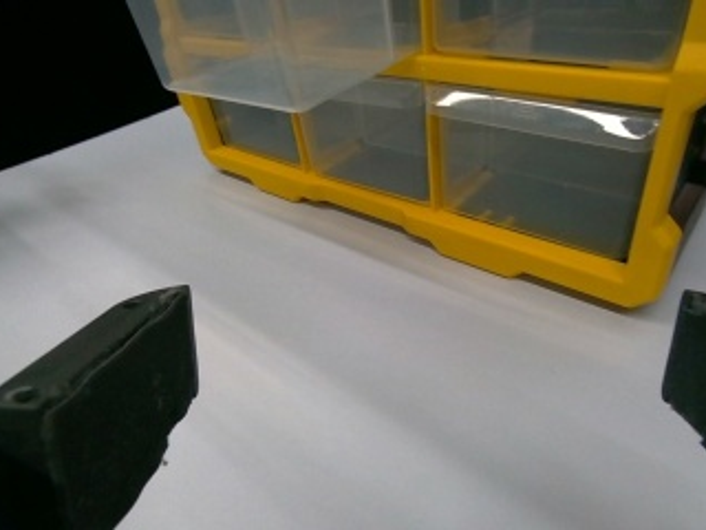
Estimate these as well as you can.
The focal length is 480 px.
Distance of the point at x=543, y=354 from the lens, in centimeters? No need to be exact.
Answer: Depth: 23 centimeters.
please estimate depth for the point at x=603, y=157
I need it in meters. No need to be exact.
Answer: Around 0.22 meters.
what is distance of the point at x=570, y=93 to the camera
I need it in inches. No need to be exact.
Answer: 8 inches from the camera.
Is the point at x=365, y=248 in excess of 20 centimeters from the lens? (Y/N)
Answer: Y
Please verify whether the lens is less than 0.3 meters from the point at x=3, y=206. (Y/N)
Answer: N
